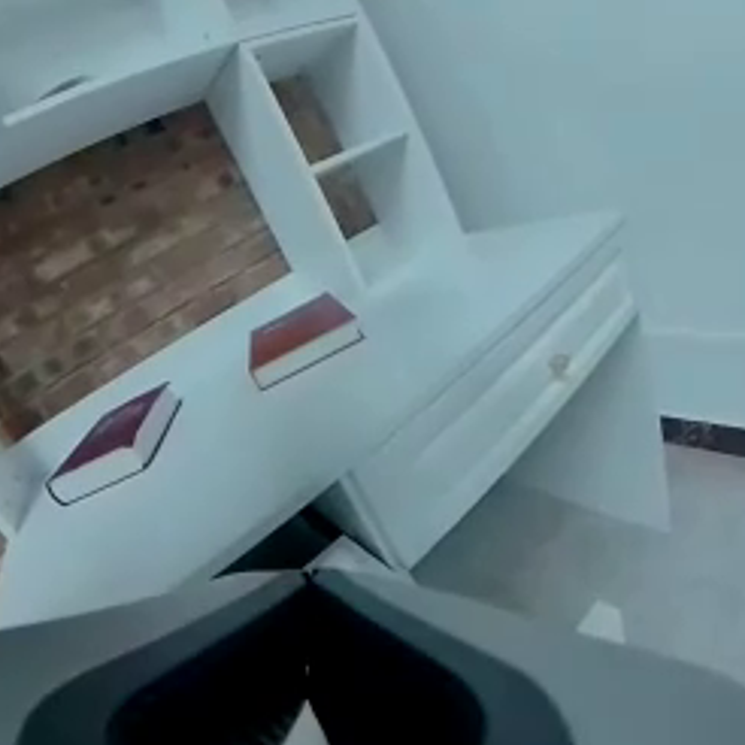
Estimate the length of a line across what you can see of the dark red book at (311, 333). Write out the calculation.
Actual size ≈ 16.4 cm
Opposite edges: (250, 364), (350, 314)
Size in pixels = √((350 - 250)² + (364 - 314)²) = 112 px
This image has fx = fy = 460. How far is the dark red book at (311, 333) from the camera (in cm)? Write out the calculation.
Depth = focal length × actual size / size in pixels = 460 × 16.4 / 112 = 67.4 cm
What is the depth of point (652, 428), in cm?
77.5
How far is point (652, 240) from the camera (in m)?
0.849
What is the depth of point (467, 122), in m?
1.048
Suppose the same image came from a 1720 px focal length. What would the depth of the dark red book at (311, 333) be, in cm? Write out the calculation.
Depth = focal length × actual size / size in pixels = 1720 × 16.4 / 112 = 251.9 cm
